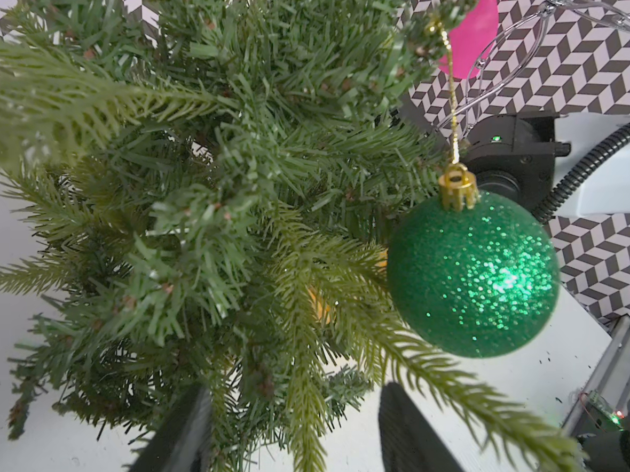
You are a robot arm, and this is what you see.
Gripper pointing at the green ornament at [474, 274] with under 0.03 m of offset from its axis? No.
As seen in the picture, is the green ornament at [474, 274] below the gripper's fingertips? No.
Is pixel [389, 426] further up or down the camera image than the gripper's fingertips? Down.
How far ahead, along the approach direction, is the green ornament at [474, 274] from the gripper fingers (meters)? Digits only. 0.035
